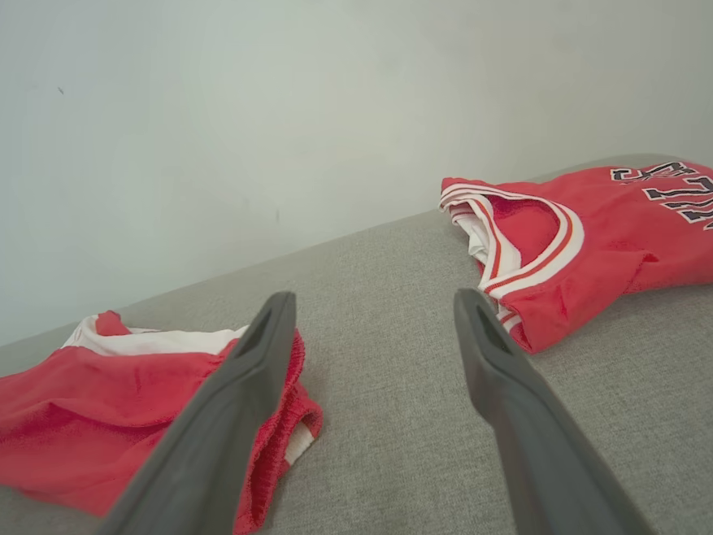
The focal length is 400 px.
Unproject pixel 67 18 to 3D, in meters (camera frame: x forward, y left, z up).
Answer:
(0.504, 0.343, 0.295)

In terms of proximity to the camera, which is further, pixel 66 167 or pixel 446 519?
pixel 66 167

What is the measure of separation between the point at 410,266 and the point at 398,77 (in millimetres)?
320

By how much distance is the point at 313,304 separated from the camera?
0.322 metres

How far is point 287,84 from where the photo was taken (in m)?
0.537

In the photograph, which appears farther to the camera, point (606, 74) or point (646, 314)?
point (606, 74)

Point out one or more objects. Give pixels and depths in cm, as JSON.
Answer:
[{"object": "garment", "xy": [71, 424], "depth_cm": 24.4}, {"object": "jersey", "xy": [641, 228], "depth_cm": 23.4}]

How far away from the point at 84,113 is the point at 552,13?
0.613 meters

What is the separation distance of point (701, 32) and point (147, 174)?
2.551ft

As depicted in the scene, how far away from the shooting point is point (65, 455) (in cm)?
23.0

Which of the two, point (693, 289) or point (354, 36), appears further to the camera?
point (354, 36)

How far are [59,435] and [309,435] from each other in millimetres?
155

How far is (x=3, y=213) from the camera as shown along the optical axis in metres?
0.600

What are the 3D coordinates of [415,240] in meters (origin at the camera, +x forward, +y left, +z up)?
(0.373, -0.056, 0.025)

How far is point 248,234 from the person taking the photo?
2.037 feet

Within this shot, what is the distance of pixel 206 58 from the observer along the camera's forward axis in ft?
1.718

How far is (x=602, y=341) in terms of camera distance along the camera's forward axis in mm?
202

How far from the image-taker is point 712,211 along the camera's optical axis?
0.770 ft
